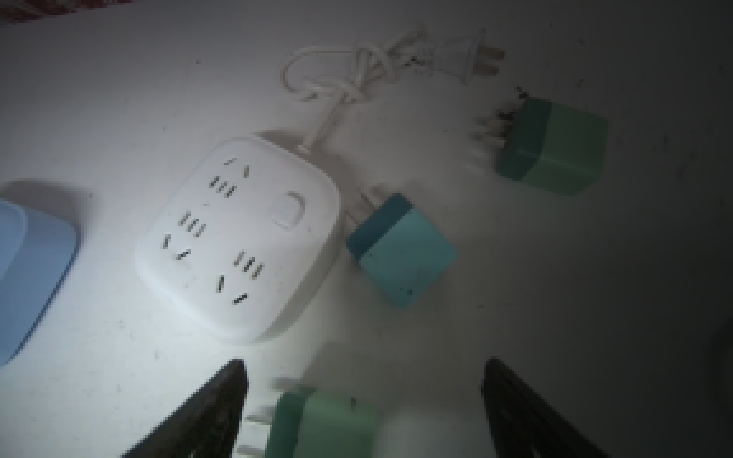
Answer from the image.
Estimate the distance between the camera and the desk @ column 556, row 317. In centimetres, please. Close to 13.6 cm.
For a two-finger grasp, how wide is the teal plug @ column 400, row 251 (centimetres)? Close to 4.4 cm.
